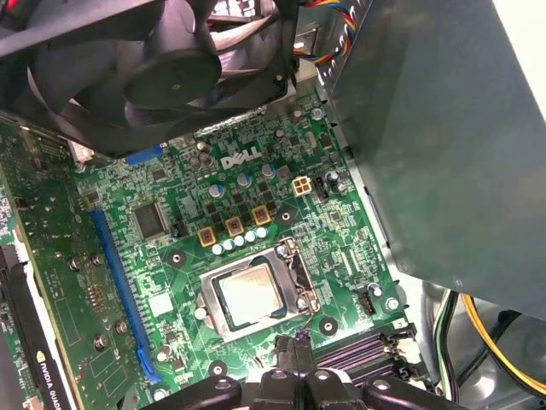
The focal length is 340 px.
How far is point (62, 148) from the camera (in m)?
0.202
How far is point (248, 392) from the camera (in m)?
0.103
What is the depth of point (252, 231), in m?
0.215
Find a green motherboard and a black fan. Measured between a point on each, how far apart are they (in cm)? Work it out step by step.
Green motherboard: at (241, 245), depth ~ 21.5 cm
Black fan: at (154, 72), depth ~ 11.1 cm
Difference in the image plane ~ 7.1 cm
Depth difference = 21.5 - 11.1 = 10.4 cm
Distance = sqrt(difference in the image plane**2 + depth difference**2) = sqrt(7.1**2 + 10.4**2) = 12.6 cm
